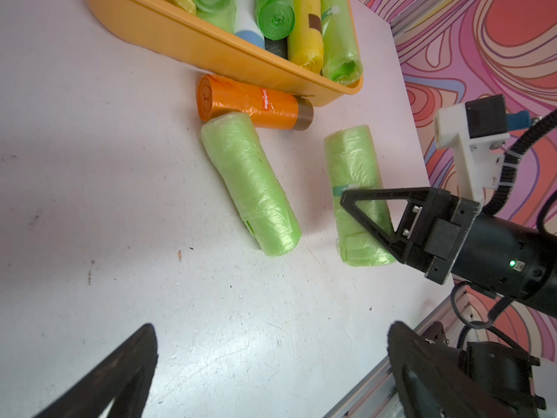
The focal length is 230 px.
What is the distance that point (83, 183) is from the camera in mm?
182

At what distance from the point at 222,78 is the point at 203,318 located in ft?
0.73

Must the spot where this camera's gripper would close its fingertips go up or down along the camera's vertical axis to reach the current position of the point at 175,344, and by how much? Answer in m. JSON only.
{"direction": "down", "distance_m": 0.063}

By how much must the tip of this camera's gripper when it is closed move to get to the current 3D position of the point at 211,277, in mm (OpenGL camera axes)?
(-65, -15, -138)

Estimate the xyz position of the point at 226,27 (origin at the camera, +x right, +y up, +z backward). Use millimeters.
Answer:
(-55, 180, -243)

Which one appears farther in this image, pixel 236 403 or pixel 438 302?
pixel 438 302

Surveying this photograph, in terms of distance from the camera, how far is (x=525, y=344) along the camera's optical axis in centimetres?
57.2

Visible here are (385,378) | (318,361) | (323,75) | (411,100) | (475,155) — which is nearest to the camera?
(475,155)

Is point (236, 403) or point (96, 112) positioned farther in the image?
point (236, 403)

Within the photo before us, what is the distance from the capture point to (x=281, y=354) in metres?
0.27

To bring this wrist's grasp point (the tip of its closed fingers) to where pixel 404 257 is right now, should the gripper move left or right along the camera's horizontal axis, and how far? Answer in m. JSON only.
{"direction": "right", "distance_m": 0.113}

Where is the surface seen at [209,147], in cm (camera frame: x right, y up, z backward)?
(-6.9, 5.7, -22.9)

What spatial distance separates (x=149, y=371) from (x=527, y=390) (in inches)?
18.90

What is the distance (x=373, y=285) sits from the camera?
0.40 metres

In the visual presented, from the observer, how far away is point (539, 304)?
191mm

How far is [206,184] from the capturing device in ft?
0.81

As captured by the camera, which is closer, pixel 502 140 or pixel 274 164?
pixel 502 140

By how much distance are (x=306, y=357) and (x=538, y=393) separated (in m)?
0.32

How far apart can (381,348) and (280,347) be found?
0.21 metres

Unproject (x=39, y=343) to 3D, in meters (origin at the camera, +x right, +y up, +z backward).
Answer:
(-0.162, -0.086, -0.153)

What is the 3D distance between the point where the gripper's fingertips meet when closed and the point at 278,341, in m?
0.20

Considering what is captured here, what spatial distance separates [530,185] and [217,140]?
68.9 cm

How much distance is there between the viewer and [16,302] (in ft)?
0.49

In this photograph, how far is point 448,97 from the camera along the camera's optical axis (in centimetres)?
63.9

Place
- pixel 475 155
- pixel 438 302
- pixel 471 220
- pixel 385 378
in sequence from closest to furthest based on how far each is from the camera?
pixel 471 220 → pixel 475 155 → pixel 385 378 → pixel 438 302

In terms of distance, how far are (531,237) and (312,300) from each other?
0.710 ft

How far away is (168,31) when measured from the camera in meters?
0.20
